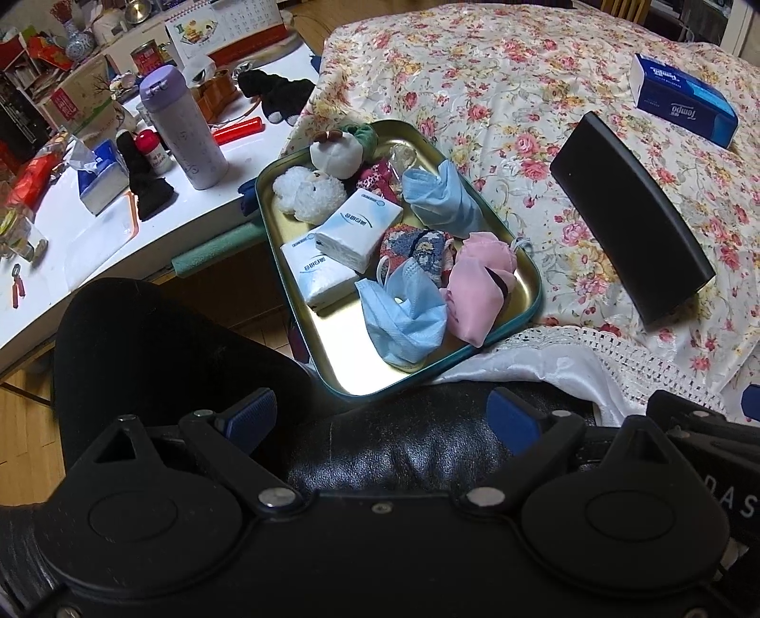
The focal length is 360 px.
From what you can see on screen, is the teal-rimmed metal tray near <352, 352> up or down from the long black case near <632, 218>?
Down
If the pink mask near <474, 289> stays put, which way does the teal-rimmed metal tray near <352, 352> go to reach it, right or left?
Right
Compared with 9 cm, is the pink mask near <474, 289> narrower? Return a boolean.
True
